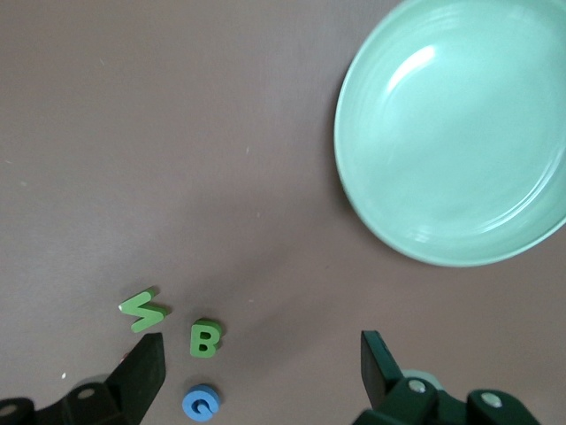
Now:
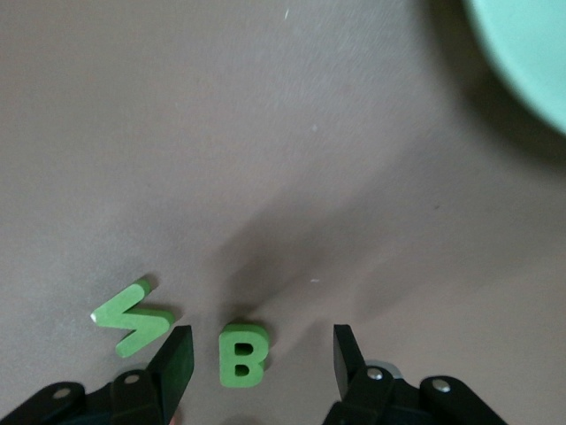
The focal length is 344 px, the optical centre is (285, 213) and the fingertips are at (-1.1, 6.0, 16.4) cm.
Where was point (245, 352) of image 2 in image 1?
[206, 337]
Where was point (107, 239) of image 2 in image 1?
[132, 263]
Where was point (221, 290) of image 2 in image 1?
[195, 300]
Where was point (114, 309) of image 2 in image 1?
[132, 304]
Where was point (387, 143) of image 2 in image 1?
[298, 228]
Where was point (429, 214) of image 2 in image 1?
[322, 270]
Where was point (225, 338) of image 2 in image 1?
[194, 328]
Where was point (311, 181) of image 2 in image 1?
[254, 244]
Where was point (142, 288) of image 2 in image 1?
[150, 294]
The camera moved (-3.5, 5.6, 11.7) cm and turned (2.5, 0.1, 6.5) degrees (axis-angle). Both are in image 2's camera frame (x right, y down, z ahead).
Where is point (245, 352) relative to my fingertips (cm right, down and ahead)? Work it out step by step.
In image 1: (206, 337)
Lens distortion: small
With the camera's turn undone = (206, 337) rotated by (-2.5, -0.1, -6.5) degrees = (220, 363)
Disparity in x = 220 − 245 = -25 px
Pixels from centre = 220 − 285 = -65 px
Depth = (focal length × move right − pixels from centre × move ahead) ÷ disparity = (344 × (-3.5) − (-65) × 11.7) ÷ (-25) = (-1204 − (-760.5)) ÷ (-25) = -443.5 ÷ (-25) = 17.7 cm
Right of the camera = (x − centre x) × depth ÷ focal length = (245 − 285) × 17.7 ÷ 344 = -2.1 cm
Down from the camera = (y − centre y) × depth ÷ focal length = (352 − 213) × 17.7 ÷ 344 = 7.2 cm
Offset = (right, down, depth) − fingertips = (-2.1, 7.2, 17.7) − (-1.1, 6.0, 16.4) = (-1.0, 1.2, 1.3) cm
Between the fingers? maybe
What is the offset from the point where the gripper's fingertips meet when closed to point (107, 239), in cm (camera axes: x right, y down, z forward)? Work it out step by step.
In image 1: (132, 263)
Lens distortion: small
With the camera's turn undone = (132, 263) rotated by (-2.5, -0.1, -6.5) degrees = (138, 296)
Disparity in y = 296 − 239 = 57 px
Pixels from centre = 296 − 213 = 83 px
Depth = (focal length × move down − pixels from centre × move ahead) ÷ disparity = (344 × 5.6 − 83 × 11.7) ÷ 57 = (1926.4 − 971.1) ÷ 57 = 955.3 ÷ 57 = 16.8 cm
Right of the camera = (x − centre x) × depth ÷ focal length = (107 − 285) × 16.8 ÷ 344 = -8.7 cm
Down from the camera = (y − centre y) × depth ÷ focal length = (239 − 213) × 16.8 ÷ 344 = 1.3 cm
Offset = (right, down, depth) − fingertips = (-8.7, 1.3, 16.8) − (-1.1, 6.0, 16.4) = (-7.6, -4.7, 0.4) cm
Between the fingers? no
